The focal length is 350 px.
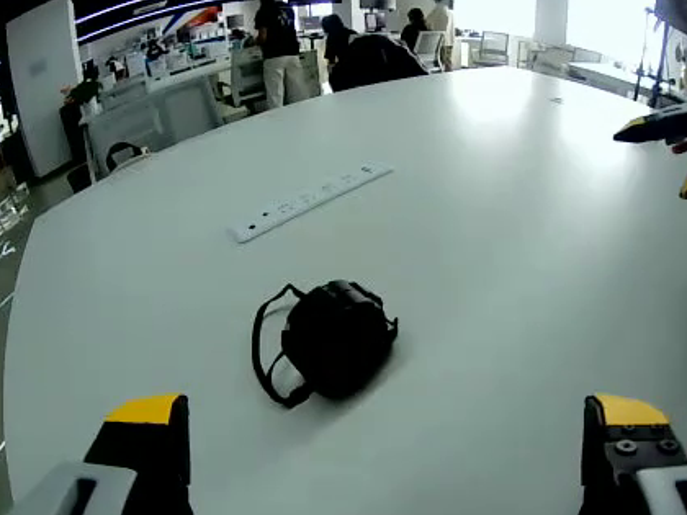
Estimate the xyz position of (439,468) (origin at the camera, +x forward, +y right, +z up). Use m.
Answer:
(0.221, 0.066, -0.162)

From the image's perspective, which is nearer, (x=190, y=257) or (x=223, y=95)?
(x=190, y=257)

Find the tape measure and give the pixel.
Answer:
(329, 337)

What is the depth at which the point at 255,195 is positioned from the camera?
574mm

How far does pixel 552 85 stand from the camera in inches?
50.02

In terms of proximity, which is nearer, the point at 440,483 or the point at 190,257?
the point at 440,483

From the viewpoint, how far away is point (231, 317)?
365mm

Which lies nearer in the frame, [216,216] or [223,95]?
[216,216]

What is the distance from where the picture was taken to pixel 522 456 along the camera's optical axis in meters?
0.211

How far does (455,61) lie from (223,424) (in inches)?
210.88

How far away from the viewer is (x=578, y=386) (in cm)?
24.4

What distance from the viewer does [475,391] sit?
0.875ft

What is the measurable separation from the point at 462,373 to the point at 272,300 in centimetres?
20.3

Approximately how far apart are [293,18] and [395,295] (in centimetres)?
312.6

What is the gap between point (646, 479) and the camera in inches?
1.63

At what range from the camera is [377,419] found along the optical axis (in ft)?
0.858

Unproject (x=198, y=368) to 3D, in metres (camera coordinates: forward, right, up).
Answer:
(0.316, -0.149, -0.111)

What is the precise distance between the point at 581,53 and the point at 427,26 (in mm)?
2687
